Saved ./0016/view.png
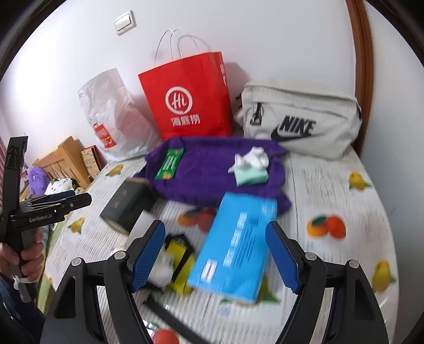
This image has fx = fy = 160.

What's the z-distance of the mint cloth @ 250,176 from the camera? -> 33.1 cm
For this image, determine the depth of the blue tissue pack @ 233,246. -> 19.8 cm
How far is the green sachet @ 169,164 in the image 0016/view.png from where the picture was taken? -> 45.0 cm
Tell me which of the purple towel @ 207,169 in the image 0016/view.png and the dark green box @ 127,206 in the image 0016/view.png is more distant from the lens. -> the purple towel
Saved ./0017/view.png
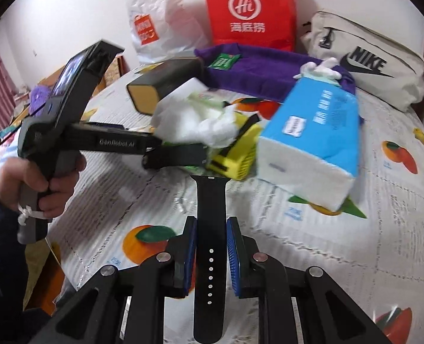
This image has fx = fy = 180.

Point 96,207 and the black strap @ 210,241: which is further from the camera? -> point 96,207
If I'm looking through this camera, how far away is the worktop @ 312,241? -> 13.1 cm
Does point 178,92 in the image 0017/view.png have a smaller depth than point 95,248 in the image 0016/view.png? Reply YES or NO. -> YES
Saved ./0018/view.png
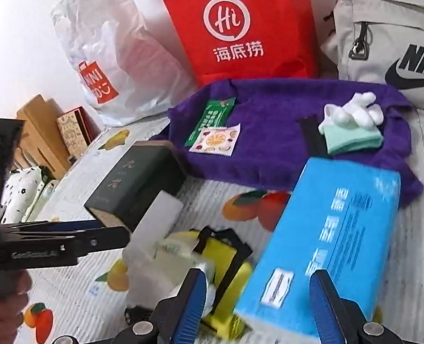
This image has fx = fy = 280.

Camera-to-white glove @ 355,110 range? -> 29.3 cm
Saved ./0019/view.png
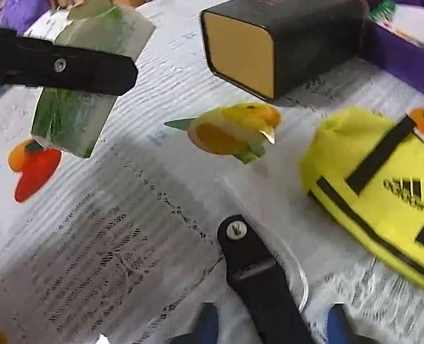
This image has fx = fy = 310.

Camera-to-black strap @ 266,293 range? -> 13.1 cm
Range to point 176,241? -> 16.0 cm
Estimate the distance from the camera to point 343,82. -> 23.0 cm
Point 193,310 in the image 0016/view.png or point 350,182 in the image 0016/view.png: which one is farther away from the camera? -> point 350,182 in the image 0016/view.png
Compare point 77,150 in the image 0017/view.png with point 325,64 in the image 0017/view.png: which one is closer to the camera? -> point 77,150 in the image 0017/view.png
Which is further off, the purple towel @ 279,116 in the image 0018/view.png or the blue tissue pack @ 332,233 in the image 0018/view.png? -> the purple towel
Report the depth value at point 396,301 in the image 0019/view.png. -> 11.6 cm
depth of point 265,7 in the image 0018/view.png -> 37.1 cm
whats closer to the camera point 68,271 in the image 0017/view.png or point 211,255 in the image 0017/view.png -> point 211,255 in the image 0017/view.png
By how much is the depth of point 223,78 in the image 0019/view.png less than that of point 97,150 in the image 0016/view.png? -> 51.7 cm
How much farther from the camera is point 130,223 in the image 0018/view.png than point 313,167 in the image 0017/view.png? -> 17.3 cm
